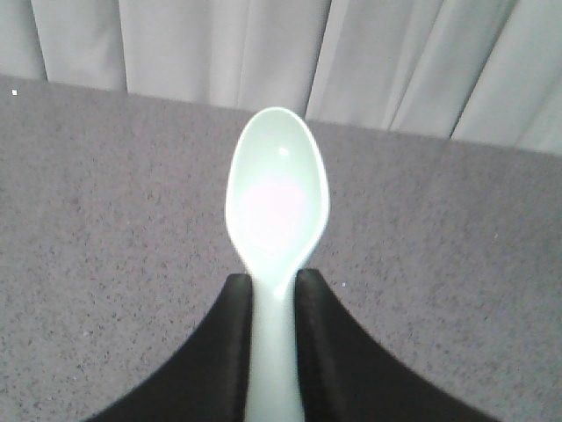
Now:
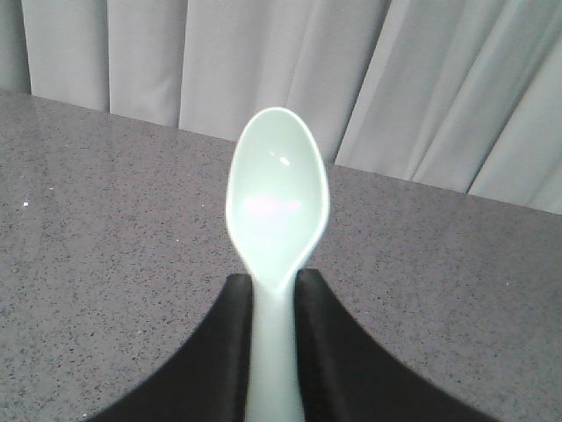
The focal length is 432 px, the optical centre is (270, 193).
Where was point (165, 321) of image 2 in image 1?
[115, 318]
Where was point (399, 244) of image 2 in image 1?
[378, 203]
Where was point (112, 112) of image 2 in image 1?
[50, 79]
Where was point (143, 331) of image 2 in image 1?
[89, 333]
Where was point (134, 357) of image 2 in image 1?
[79, 365]
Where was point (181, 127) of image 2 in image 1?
[130, 91]
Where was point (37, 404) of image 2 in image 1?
out of view
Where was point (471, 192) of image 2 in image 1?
[454, 137]
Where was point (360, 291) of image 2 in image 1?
[336, 260]
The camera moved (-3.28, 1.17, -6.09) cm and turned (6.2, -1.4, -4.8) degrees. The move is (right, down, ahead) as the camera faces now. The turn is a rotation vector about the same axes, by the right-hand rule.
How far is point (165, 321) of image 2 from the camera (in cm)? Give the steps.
Match in image 1: (115, 318)
Lens distortion: small
Without the rotation = (115, 318) rotated by (-6.2, 1.4, 4.8) degrees = (109, 355)
Disparity in x = 109 - 165 = -56 px
Pixels from centre = 109 - 270 = -161 px
Depth = (focal length * move right - pixels from centre * move ahead) / disparity = (432 * (-3.28) - (-161) * (-6.09)) / (-56) = (-1416.96 - 980.49) / (-56) = -2397.45 / (-56) = 42.8 cm
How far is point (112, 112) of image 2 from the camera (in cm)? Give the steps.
Match in image 1: (50, 79)
Lens distortion: small
Without the rotation = (50, 79) rotated by (-6.2, 1.4, 4.8) degrees = (76, 112)
Disparity in x = 76 - 112 = -36 px
Pixels from centre = 76 - 270 = -194 px
Depth = (focal length * move right - pixels from centre * move ahead) / disparity = (432 * (-3.28) - (-194) * (-6.09)) / (-36) = (-1416.96 - 1181.46) / (-36) = -2598.42 / (-36) = 72.2 cm
